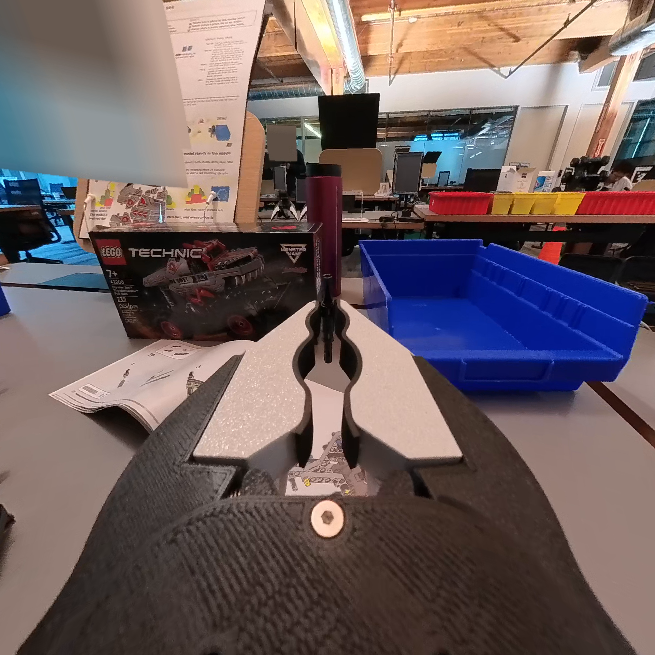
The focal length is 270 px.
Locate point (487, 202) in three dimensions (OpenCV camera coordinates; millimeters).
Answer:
(843, -656, 1446)

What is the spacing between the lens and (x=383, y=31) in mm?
4520

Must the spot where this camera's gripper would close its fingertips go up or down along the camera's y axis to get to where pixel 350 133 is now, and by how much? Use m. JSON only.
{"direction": "up", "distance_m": 0.970}

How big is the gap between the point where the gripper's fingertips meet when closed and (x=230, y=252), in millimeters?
206

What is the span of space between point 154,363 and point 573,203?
1.929 metres

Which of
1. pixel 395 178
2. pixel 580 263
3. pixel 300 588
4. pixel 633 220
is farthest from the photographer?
pixel 395 178

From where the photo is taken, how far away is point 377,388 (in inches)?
3.21

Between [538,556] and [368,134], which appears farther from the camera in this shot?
[368,134]

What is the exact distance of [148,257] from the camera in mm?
322

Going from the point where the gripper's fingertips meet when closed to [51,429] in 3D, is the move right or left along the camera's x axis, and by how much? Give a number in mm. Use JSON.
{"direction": "left", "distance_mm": 237}

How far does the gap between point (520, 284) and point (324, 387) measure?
0.962ft

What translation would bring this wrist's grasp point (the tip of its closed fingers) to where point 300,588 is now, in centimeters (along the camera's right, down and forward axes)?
(-0.4, 5.4, -11.1)

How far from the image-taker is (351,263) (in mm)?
1568

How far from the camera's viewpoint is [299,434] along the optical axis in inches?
2.76

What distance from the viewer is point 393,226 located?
1.533m

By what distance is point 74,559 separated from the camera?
15.3cm

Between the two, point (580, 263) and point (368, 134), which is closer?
point (580, 263)

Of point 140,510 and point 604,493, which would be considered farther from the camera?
point 604,493

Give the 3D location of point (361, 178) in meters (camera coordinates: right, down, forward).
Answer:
(0.190, -0.824, 1.524)

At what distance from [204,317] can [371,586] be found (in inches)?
14.00

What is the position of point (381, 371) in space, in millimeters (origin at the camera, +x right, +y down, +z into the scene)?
(17, 14, 88)

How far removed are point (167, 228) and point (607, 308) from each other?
47.6cm

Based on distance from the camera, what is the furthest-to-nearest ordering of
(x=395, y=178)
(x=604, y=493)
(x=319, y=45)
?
(x=319, y=45) > (x=395, y=178) > (x=604, y=493)

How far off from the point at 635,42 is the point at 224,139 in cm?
638.7

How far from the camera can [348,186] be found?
1.561m

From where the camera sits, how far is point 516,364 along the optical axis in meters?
0.239

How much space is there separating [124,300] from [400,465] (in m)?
0.404
